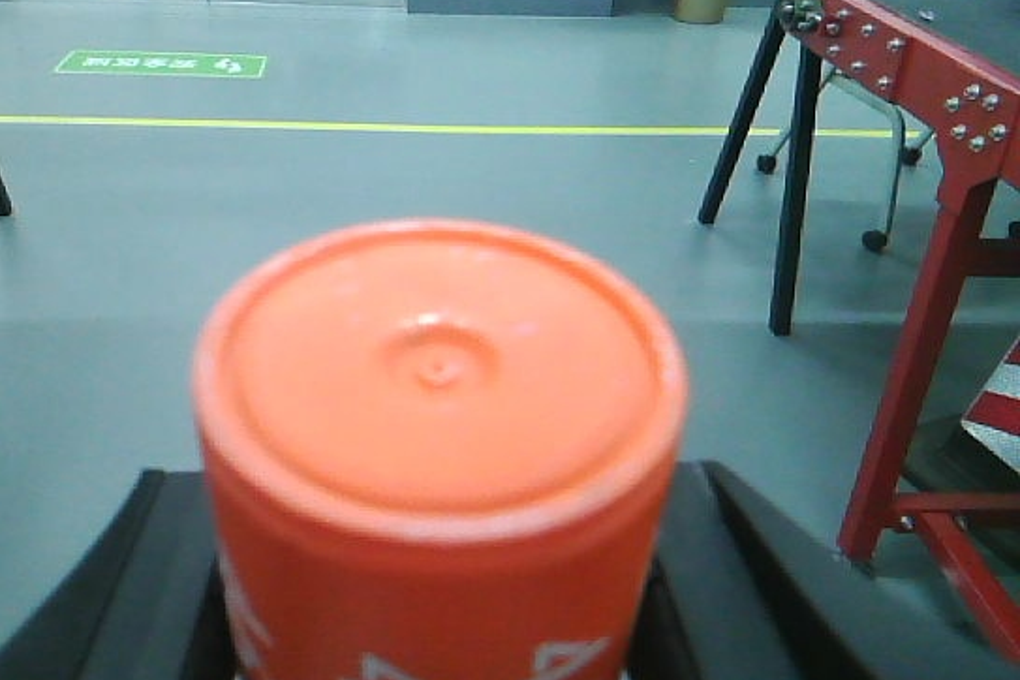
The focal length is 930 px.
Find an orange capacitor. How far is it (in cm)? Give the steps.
Location: (442, 404)
Edge pixels: (211, 488), (667, 488)
Size in the image = 667 - 211 = 456 px
Physical size ≈ 3.8 cm
Depth = focal length * physical size / size in the image = 930 * 3.8 / 456 = 7.8 cm
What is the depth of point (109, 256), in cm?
229.0
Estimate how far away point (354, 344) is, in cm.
8.4
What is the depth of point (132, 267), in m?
2.25
